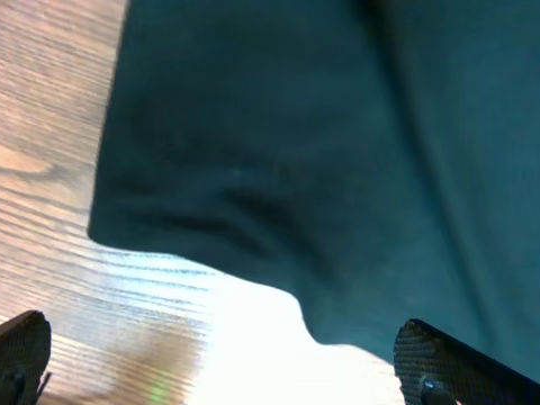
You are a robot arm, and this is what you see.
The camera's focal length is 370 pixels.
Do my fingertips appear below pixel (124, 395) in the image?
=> no
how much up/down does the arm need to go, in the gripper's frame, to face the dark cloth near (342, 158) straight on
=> up 17mm
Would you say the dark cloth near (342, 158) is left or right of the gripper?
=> right
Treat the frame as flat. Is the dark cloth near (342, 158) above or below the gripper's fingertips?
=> above
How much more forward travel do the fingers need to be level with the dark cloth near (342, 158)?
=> 90mm
